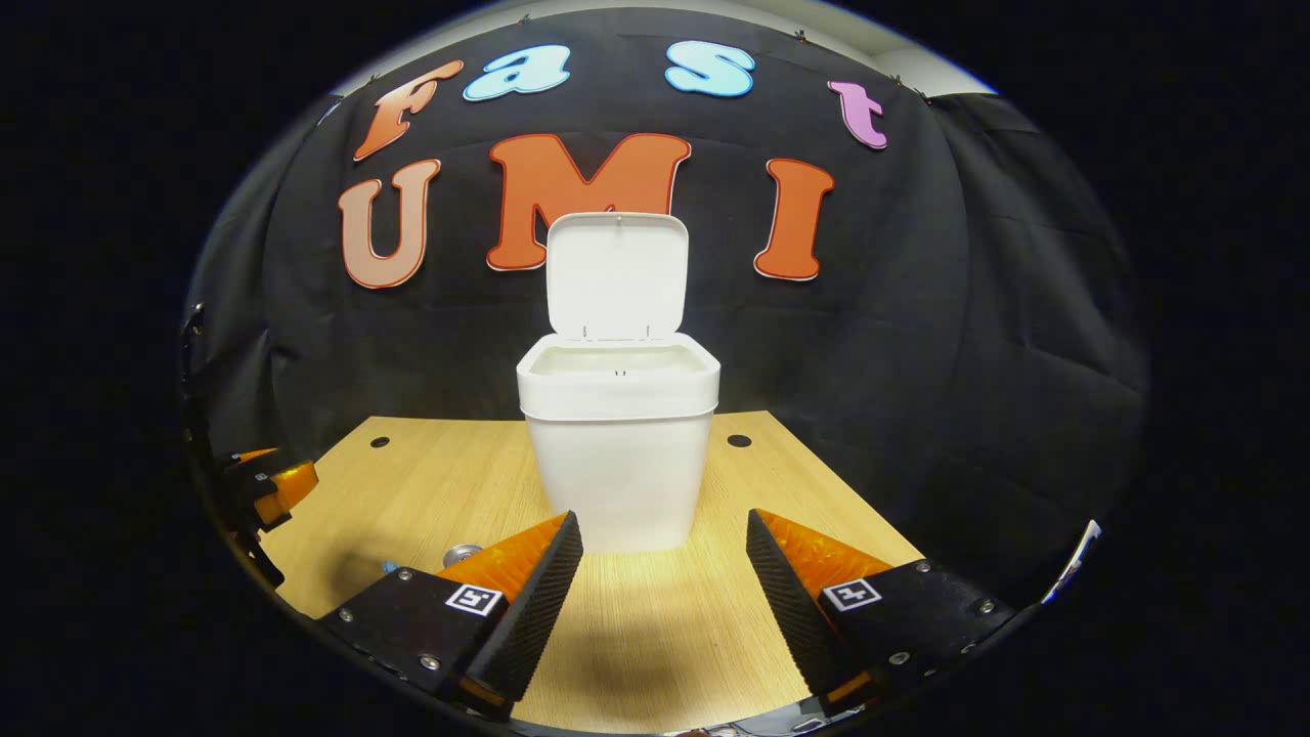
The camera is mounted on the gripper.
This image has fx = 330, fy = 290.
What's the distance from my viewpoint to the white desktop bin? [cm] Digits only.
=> 29.6
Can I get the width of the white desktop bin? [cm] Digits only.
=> 16.9
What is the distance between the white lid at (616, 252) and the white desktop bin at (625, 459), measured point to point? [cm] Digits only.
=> 28.7
